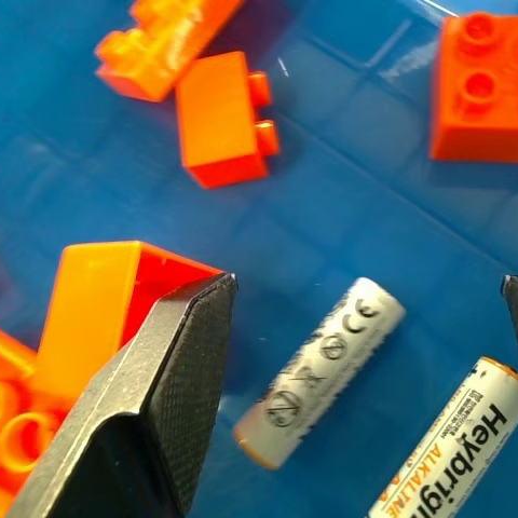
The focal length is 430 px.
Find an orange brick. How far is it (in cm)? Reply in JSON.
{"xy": [225, 142], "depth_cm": 11.6}
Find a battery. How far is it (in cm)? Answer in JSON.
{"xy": [304, 389], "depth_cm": 10.0}
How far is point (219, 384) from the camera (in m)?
0.08
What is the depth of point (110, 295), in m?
0.09
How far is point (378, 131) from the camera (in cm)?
12.5
